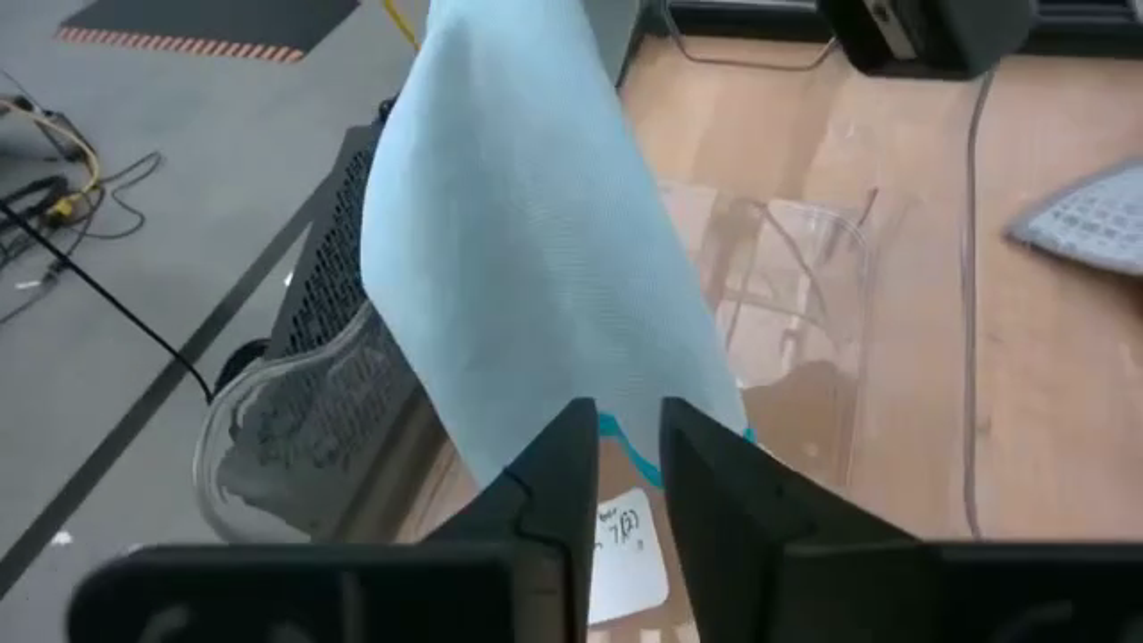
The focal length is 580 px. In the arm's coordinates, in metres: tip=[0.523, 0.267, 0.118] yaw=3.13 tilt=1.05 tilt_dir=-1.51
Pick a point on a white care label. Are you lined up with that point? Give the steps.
White care label: at (629, 570)
Going straight down, the gripper lands at: (649, 594)
Offset right in the image ≈ -0.006 m
Offset up in the image ≈ 0.008 m
Image right, in the arm's axes = (cos(yaw), sin(yaw)) = (cos(3.13), sin(3.13)) = (-1.000, 0.012)
Image up, in the arm's axes = (-sin(yaw), cos(yaw)) = (-0.012, -1.000)
Move = offset right × image right + offset up × image up = -0.006 × (-1.000, 0.012) + 0.008 × (-0.012, -1.000) = (0.006, -0.008) m
Target = tip + move = (0.523, 0.267) + (0.006, -0.008) = (0.529, 0.259) m
Distance to move = √(0.006² + (-0.008)²) = 0.010 m
Lined up (within 0.02 m)? 0.010 < 0.02, so yes
